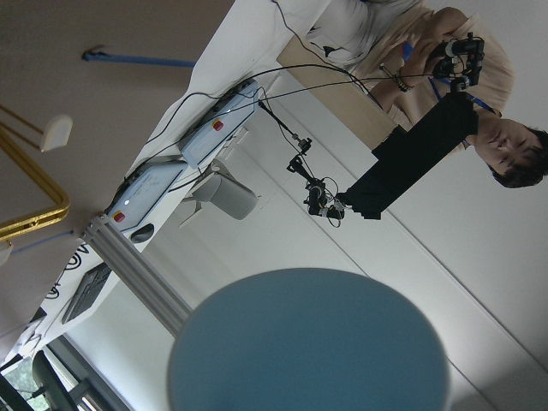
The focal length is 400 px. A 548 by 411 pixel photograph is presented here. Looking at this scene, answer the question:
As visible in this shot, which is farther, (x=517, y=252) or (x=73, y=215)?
(x=517, y=252)

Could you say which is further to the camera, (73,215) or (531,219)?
(531,219)

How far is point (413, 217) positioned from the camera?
243.0 centimetres

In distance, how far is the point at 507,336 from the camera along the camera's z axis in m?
2.407

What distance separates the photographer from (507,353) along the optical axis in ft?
7.971

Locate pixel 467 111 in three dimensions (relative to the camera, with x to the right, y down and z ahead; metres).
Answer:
(0.510, -0.251, 1.043)

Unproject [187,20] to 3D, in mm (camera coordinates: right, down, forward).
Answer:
(-115, -249, 531)

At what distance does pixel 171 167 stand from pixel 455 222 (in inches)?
73.24

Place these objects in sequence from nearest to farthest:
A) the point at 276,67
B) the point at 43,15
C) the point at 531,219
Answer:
the point at 43,15 < the point at 276,67 < the point at 531,219

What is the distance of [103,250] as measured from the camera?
77.5cm

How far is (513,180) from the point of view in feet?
4.624

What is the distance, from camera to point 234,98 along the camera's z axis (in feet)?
3.578

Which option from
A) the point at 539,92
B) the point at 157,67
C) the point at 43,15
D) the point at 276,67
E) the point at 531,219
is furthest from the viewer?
the point at 531,219

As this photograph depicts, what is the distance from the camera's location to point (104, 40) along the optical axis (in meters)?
0.442

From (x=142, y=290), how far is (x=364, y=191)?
0.707m

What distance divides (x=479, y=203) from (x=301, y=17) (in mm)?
1719

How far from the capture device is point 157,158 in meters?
1.060

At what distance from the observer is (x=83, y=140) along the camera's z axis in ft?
1.826

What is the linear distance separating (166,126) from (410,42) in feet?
3.214

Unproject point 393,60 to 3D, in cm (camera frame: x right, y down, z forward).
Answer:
(43.5, -53.4, 144.7)

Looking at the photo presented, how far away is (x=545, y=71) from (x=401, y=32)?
1105mm

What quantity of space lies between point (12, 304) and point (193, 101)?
58.9cm

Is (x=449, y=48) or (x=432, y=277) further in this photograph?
(x=432, y=277)
